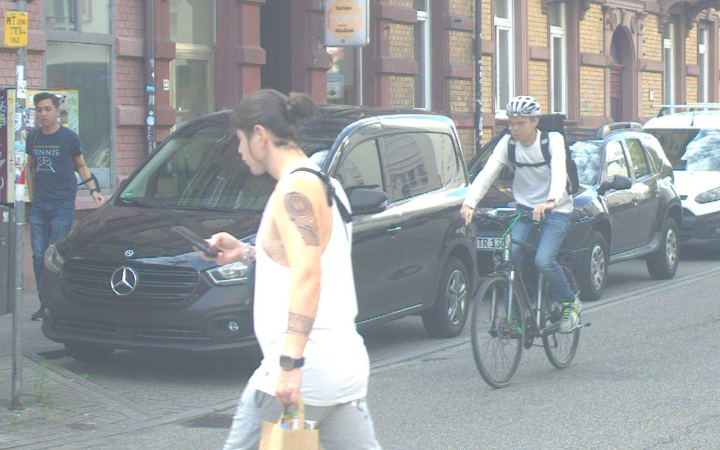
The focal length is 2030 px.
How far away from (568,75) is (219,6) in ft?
35.7

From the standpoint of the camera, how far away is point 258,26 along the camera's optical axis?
894 inches

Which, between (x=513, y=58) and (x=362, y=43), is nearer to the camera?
(x=362, y=43)

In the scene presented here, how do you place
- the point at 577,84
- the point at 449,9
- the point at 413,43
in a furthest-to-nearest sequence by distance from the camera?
the point at 577,84, the point at 449,9, the point at 413,43

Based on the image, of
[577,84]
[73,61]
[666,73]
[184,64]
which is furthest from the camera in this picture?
[666,73]

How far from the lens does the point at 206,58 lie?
872 inches

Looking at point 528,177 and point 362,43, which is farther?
point 362,43

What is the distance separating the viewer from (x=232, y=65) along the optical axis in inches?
893

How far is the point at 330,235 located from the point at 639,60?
31.5 metres

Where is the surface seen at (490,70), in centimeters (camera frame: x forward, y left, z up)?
(2923, -188, 222)

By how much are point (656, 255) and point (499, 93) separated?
9334mm

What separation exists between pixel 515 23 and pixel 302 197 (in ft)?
82.6

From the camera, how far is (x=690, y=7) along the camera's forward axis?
3797cm

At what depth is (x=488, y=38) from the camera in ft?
96.1

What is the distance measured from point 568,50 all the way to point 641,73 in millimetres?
4144

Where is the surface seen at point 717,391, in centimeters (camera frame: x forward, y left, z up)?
(1244, -220, -102)

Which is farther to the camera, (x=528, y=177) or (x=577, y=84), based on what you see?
(x=577, y=84)

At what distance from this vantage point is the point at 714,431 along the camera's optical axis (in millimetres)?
10768

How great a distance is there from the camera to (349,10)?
24.3 metres

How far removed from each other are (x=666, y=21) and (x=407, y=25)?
39.4 ft

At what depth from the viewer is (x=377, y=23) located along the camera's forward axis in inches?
952

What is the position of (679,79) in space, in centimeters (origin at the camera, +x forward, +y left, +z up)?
(3806, -604, 273)

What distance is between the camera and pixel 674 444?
405 inches
